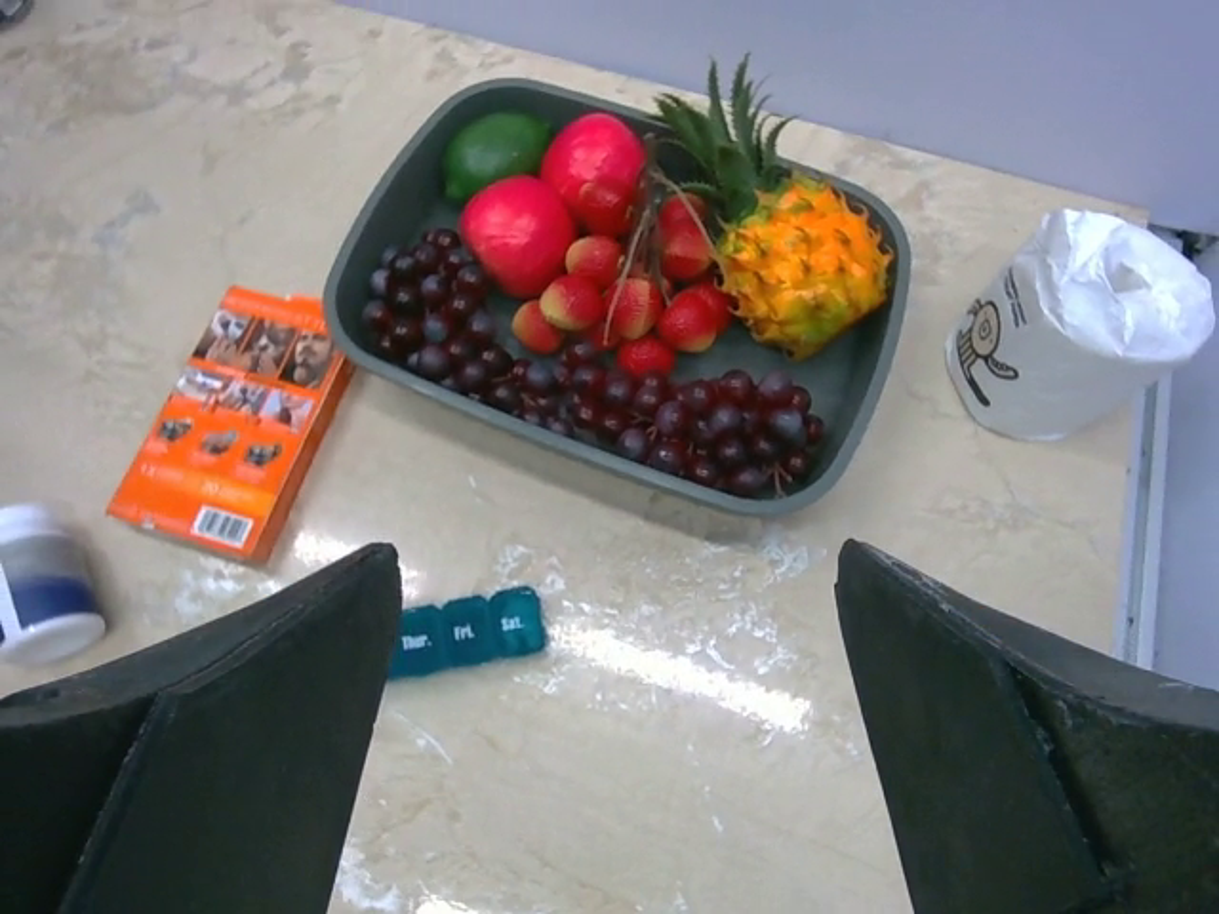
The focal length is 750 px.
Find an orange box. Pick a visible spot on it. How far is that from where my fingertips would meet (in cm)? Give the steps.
Where the fingertips would meet: at (617, 559), depth ~ 14.9 cm
Orange box: at (221, 461), depth ~ 47.3 cm
Ahead = object depth - fingertip depth = 47.3 - 14.9 = 32.4 cm
Right of the fingertips ~ -25.5 cm
Down from the fingertips ~ -2.2 cm
Total distance = sqrt(ahead**2 + right**2 + down**2) = sqrt(32.4**2 + (-25.5)**2 + (-2.2)**2) = 41.3 cm
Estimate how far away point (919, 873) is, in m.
0.109
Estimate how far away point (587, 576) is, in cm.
47.7
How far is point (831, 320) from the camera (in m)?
0.462
